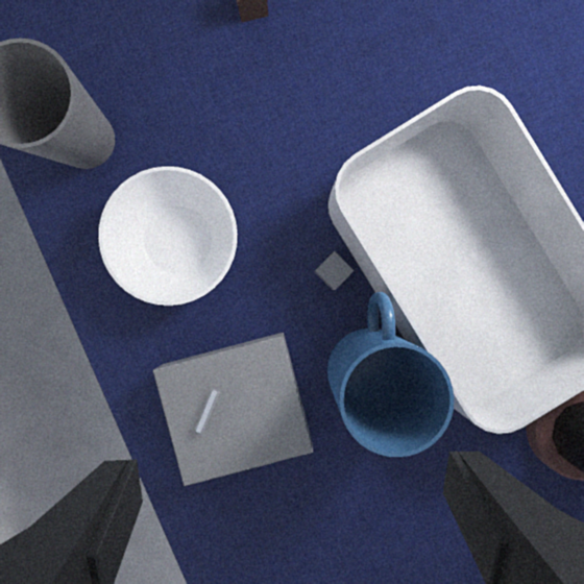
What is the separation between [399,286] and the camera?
42.6 centimetres

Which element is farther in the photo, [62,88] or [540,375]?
[540,375]

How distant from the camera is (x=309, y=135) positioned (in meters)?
0.428

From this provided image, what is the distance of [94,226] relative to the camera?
429 millimetres

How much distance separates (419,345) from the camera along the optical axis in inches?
14.84

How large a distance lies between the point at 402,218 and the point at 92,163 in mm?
301

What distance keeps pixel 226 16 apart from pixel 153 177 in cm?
17.9

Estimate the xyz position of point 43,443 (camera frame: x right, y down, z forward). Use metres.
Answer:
(-0.398, 0.243, 0.699)

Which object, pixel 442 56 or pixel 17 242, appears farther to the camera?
pixel 17 242

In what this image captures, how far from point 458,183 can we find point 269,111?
19.7cm

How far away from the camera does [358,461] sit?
0.431m

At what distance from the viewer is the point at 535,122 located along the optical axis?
427mm

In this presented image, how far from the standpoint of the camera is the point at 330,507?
432 mm

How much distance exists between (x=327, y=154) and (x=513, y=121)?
163 mm

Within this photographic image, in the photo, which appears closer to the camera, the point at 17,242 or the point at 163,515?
the point at 163,515

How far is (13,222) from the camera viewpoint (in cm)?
88.1

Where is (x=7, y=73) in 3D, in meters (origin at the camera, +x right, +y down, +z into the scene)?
(-0.226, -0.174, 0.347)
